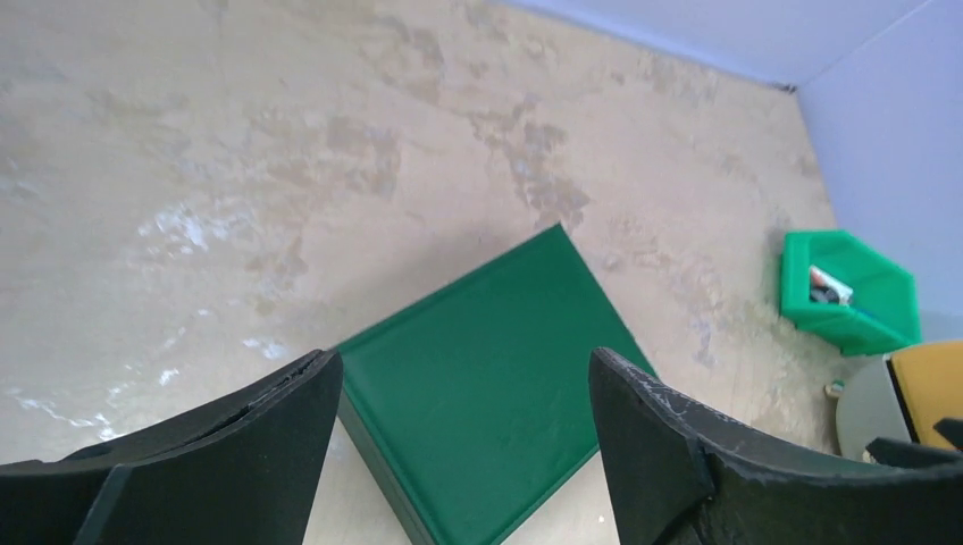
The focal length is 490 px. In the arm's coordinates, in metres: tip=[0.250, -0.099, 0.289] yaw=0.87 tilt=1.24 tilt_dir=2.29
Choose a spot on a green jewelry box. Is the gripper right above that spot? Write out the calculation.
Green jewelry box: at (466, 409)
Where the gripper would land: (356, 419)
Gap right in the image ~ 0.074 m
Gap up in the image ~ 0.010 m
Image right, in the arm's axes = (cos(yaw), sin(yaw)) = (cos(0.87), sin(0.87)) = (0.645, 0.764)
Image up, in the arm's axes = (-sin(yaw), cos(yaw)) = (-0.764, 0.645)
Move = gap right * image right + gap up * image up = 0.074 * (0.645, 0.764) + 0.010 * (-0.764, 0.645) = (0.040, 0.063) m
New position = tip + move = (0.250, -0.099) + (0.040, 0.063) = (0.290, -0.036) m
Length of the move = sqrt(0.040**2 + 0.063**2) = 0.075 m
Lined up (within 0.02 m)? 0.075 >= 0.02, so no
